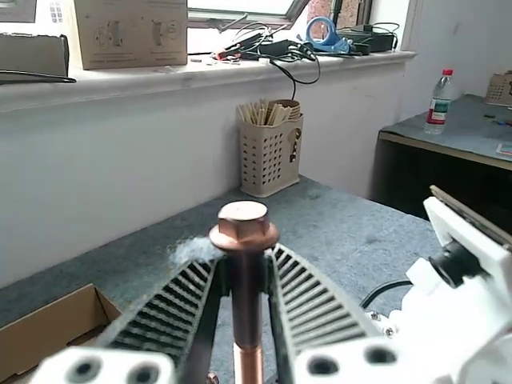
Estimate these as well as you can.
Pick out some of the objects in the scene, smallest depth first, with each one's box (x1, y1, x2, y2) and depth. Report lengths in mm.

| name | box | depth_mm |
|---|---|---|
| open cardboard box | [0, 284, 121, 383] | 411 |
| brown cardboard box | [0, 34, 69, 83] | 425 |
| black cable | [0, 70, 77, 85] | 432 |
| brown cardboard box | [64, 0, 188, 70] | 533 |
| wooden stick | [274, 106, 286, 126] | 742 |
| beige plastic basket | [239, 114, 303, 198] | 745 |
| clear plastic bottle | [424, 69, 453, 134] | 1237 |
| brown cardboard box | [486, 70, 512, 106] | 1824 |

